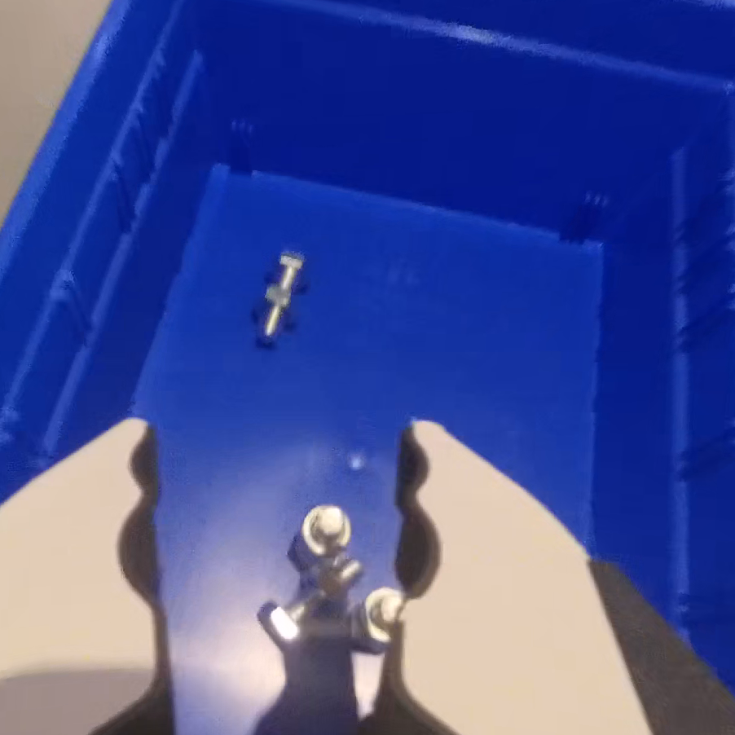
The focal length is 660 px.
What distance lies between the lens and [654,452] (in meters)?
0.237

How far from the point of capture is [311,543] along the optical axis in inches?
8.24

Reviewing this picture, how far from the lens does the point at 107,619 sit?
2.86 inches

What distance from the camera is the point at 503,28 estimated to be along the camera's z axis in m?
0.267

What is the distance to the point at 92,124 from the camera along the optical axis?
0.199 m

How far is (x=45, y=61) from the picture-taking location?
13.50 inches

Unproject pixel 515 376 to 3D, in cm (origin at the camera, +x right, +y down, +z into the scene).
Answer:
(6.0, 0.7, 29.0)

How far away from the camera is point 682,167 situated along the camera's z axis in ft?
0.943

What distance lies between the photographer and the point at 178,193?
0.276 metres

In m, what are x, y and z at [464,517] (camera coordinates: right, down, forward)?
(0.014, 0.023, 0.099)

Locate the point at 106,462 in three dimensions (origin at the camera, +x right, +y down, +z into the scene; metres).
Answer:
(-0.044, 0.016, 0.104)

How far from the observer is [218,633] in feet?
0.704

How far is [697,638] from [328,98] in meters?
0.238
